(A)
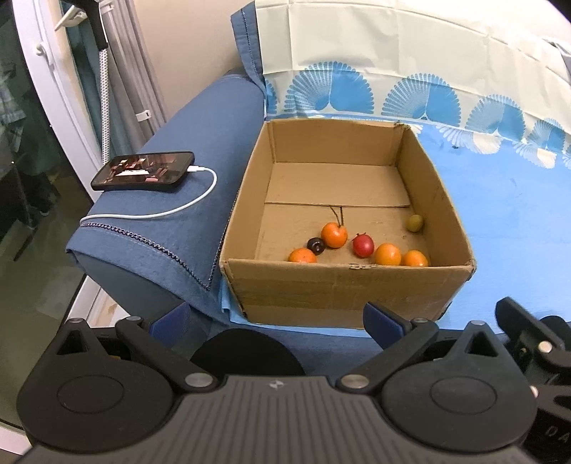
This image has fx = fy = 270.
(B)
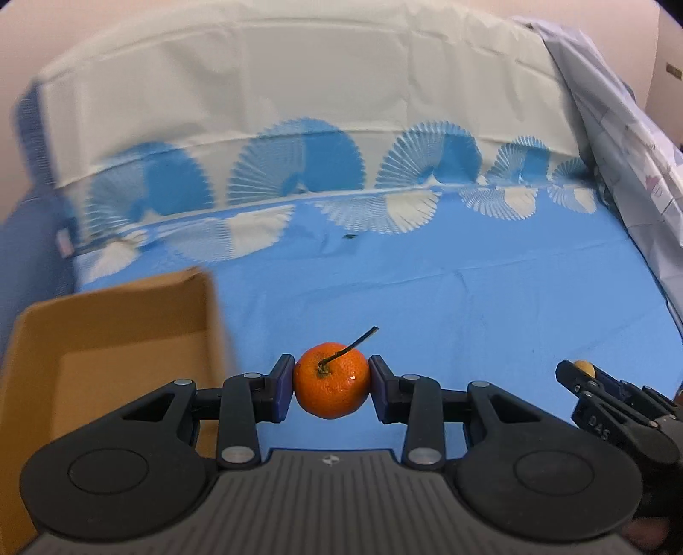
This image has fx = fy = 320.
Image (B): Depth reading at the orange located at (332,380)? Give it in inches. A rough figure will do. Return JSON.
{"answer_in": 5}
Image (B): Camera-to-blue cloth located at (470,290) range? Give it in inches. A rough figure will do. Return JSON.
{"answer_in": 18}
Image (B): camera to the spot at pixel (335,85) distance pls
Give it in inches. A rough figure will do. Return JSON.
{"answer_in": 20}
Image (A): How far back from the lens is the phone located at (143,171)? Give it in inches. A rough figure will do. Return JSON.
{"answer_in": 13}
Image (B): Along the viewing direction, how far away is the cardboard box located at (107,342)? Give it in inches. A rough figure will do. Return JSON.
{"answer_in": 13}
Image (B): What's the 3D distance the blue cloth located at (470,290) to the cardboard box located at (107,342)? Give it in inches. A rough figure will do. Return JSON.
{"answer_in": 21}
